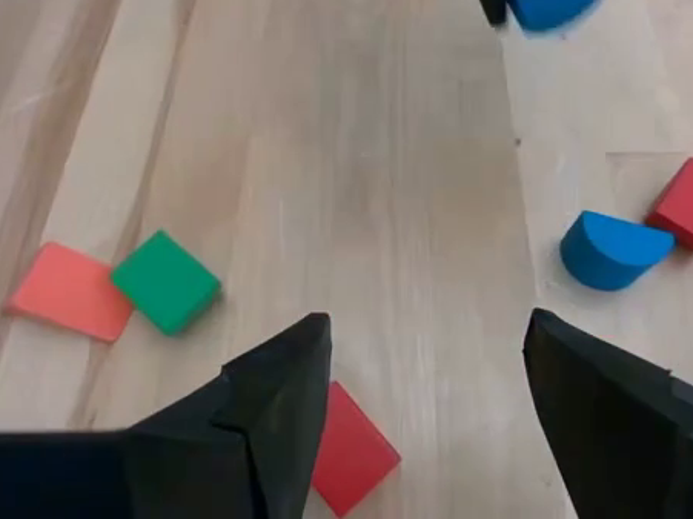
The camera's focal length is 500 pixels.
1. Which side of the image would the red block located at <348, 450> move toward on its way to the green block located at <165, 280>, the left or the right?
Left
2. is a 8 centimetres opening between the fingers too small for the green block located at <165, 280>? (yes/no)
No
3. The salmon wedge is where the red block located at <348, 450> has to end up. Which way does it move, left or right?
Left
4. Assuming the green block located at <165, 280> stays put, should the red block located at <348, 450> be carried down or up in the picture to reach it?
Up
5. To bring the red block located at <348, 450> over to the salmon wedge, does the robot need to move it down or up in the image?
Up
